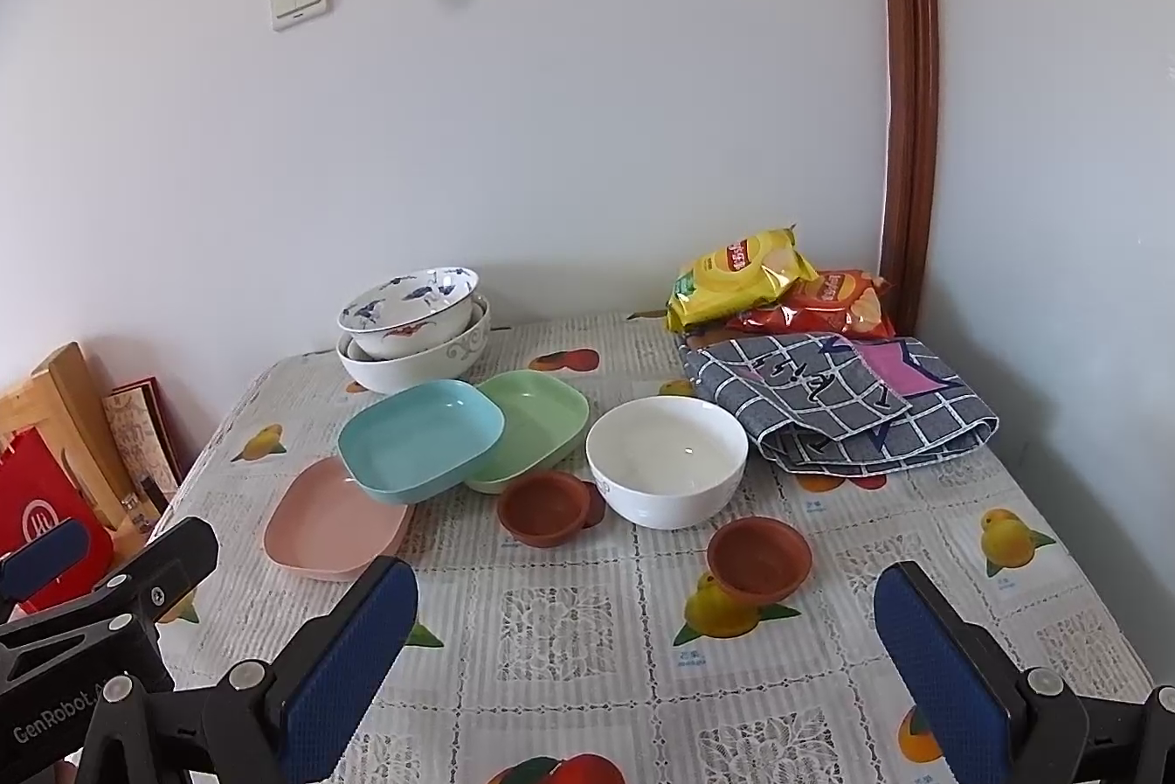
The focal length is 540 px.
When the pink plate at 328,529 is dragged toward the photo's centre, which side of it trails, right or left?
left

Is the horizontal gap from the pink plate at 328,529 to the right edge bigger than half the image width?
yes

